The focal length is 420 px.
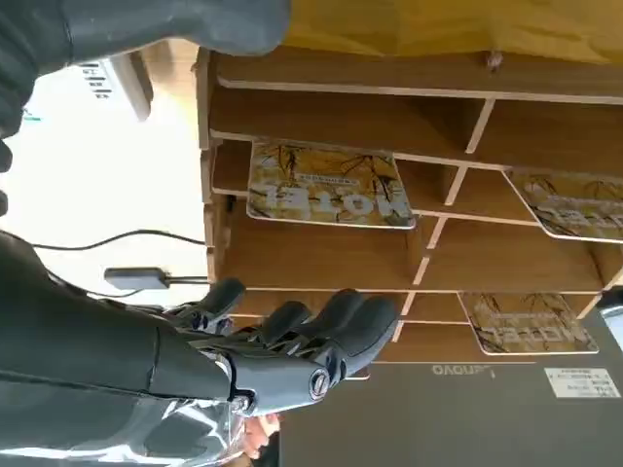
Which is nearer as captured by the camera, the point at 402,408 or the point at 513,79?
the point at 513,79

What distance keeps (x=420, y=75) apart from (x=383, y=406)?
1.024 feet

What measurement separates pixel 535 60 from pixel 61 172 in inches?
11.94

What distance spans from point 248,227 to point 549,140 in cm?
14.1

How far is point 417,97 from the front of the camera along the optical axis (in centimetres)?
16.9

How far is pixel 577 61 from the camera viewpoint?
15.0 centimetres

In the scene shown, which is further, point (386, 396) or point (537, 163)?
point (386, 396)

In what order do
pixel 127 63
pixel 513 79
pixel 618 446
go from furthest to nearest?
pixel 618 446, pixel 127 63, pixel 513 79

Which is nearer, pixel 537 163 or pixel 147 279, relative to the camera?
pixel 537 163

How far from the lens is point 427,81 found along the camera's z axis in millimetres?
138

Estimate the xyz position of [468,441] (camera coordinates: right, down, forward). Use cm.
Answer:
(13.2, 17.5, 35.6)

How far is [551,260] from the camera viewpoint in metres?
0.217

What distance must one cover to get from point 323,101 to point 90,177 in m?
0.226

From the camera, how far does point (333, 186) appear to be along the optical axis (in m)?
0.139

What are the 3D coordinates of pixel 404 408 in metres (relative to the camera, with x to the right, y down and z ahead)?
(0.082, 0.154, 0.373)

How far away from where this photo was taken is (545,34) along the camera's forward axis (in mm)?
143

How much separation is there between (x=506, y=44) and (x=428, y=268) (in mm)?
104

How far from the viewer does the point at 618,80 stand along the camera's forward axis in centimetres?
14.6

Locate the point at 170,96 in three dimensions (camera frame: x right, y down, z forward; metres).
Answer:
(-0.081, -0.079, 0.239)

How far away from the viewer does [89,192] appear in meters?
0.328

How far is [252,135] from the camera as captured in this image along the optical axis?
0.147 metres

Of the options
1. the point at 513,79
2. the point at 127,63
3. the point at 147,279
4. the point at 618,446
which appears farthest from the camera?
the point at 147,279

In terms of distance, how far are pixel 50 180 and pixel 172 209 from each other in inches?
3.80
